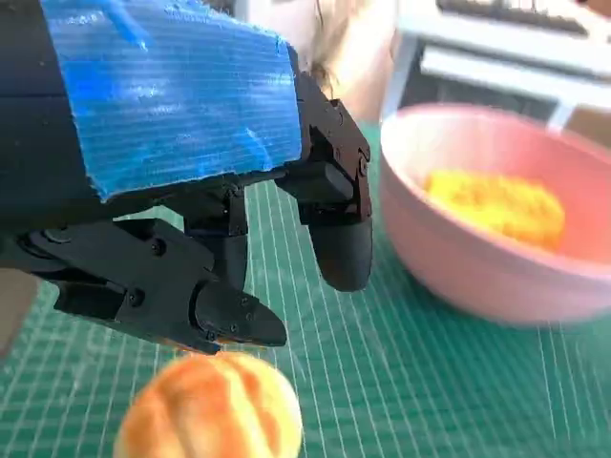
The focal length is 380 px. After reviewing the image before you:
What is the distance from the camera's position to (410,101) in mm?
1306

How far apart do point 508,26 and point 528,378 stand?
1.129 metres

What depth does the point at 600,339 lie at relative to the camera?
0.878 ft

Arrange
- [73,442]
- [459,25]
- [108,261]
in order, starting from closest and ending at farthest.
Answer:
[108,261] < [73,442] < [459,25]

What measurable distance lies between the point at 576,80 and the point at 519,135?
3.114 feet

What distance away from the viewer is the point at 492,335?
0.844ft

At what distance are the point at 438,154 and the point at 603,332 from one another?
182 millimetres

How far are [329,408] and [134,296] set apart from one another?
15.8 centimetres

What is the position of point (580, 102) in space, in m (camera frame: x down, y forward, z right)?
(-0.364, 1.046, 0.781)

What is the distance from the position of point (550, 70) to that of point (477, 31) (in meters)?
0.233

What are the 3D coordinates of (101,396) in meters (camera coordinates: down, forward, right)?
(0.085, 0.191, -0.104)

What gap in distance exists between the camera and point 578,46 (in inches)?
37.90

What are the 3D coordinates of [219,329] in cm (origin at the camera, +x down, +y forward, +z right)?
(2.5, 9.4, -2.1)

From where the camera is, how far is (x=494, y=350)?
247 mm

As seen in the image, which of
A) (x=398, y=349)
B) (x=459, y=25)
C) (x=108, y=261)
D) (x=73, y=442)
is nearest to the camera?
(x=108, y=261)

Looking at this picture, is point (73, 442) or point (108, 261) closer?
point (108, 261)

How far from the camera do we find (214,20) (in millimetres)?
64

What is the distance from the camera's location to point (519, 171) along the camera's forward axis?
322 mm

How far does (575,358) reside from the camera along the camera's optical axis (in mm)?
251

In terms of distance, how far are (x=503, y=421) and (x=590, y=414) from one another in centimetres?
5.8

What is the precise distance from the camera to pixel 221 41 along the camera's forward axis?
0.214 feet

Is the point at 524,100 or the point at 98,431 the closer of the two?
the point at 98,431

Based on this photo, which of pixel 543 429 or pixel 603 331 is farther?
pixel 603 331
